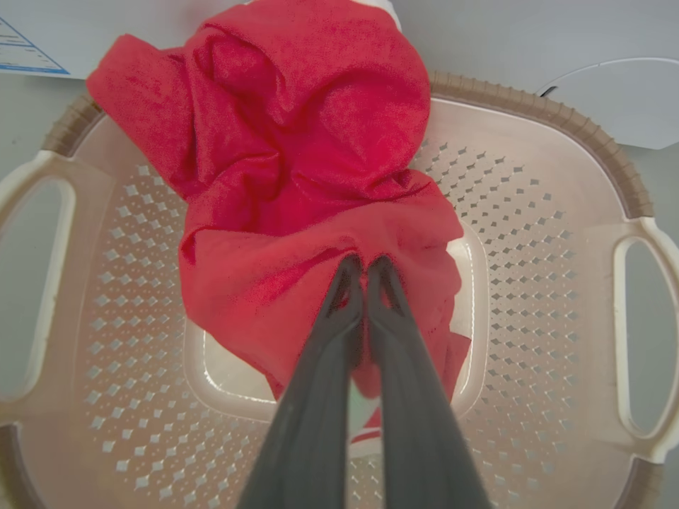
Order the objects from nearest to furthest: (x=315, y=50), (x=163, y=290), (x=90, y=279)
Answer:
(x=315, y=50) → (x=90, y=279) → (x=163, y=290)

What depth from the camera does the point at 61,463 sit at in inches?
6.37

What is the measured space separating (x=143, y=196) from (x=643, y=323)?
43.9cm

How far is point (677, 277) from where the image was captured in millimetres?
146

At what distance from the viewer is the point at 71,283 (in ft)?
0.591

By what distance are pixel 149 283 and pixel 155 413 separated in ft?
0.279

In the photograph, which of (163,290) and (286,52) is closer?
(286,52)

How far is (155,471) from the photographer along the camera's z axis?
0.687ft

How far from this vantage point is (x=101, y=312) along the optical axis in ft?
0.663

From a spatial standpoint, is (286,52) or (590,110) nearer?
(286,52)

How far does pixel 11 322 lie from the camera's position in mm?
316

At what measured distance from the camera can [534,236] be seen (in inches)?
9.64

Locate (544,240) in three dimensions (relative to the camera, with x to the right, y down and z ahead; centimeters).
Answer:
(14.5, -1.0, 23.5)

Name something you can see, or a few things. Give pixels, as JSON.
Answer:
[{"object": "basket", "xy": [544, 233]}, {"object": "red clothes", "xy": [303, 177]}]

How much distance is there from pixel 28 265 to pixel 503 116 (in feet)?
1.301

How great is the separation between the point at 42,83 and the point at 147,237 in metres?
0.249

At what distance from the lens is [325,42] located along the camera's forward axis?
14.7 centimetres

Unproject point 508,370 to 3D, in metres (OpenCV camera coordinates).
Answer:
(0.133, 0.092, 0.266)
